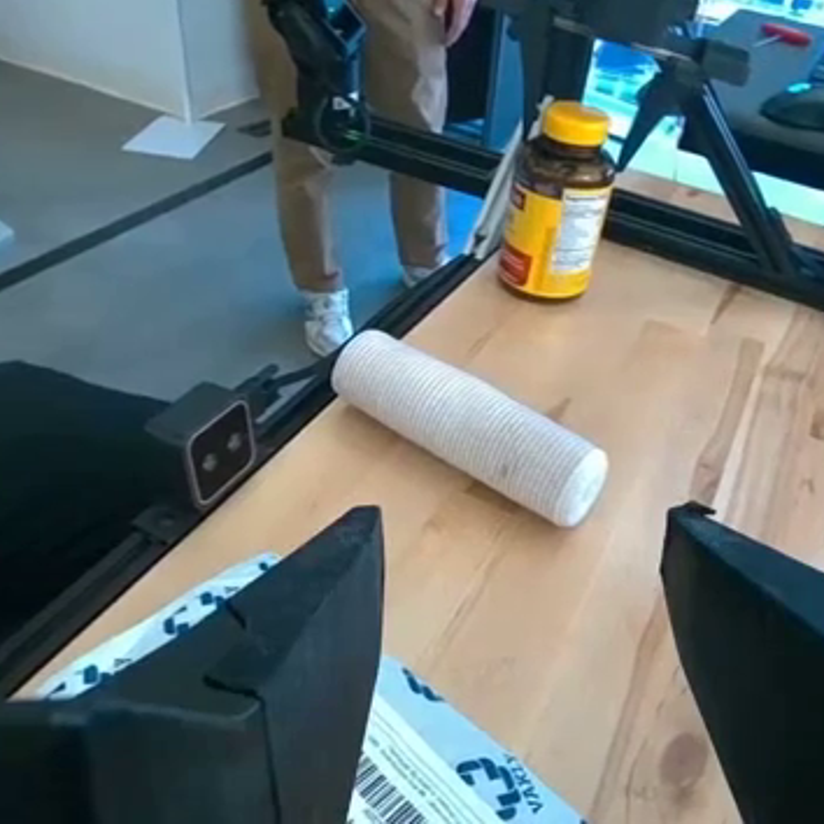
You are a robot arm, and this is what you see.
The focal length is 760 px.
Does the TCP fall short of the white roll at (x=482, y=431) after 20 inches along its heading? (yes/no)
no

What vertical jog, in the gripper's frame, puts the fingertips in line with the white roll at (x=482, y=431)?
3.8 inches down

